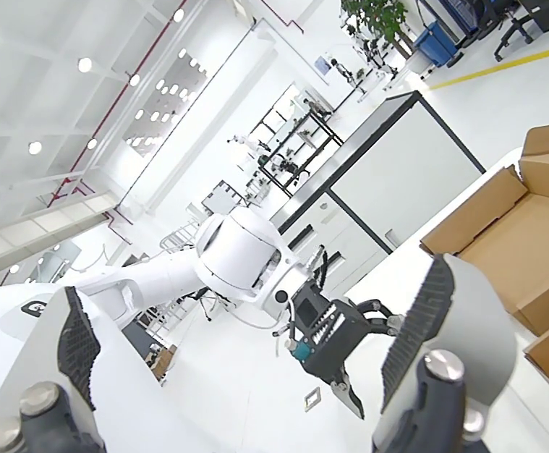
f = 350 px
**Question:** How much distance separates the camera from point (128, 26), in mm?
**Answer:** 4983

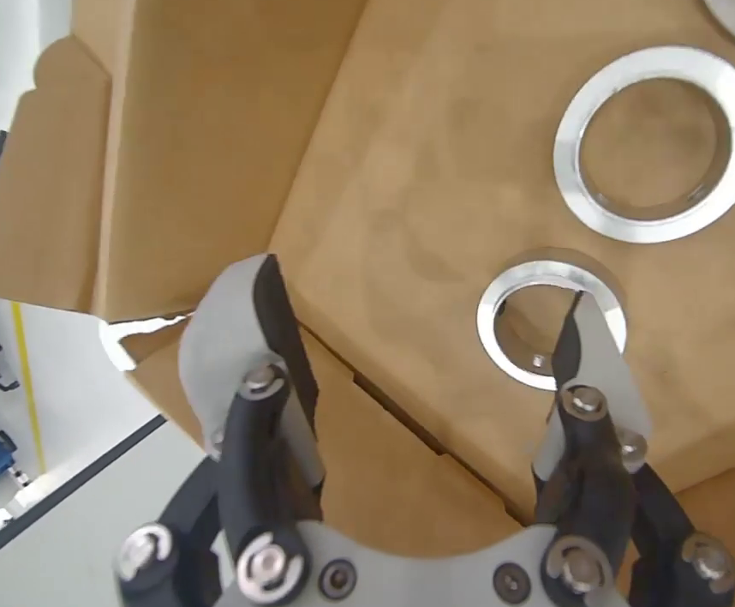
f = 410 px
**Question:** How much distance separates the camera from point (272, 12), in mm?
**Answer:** 118

